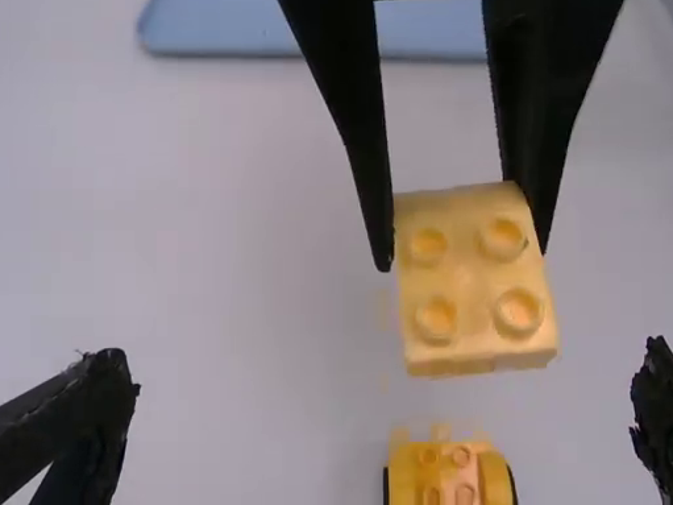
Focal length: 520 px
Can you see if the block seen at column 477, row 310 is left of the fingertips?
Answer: no
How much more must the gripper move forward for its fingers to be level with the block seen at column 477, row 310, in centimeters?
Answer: approximately 1.6 centimeters
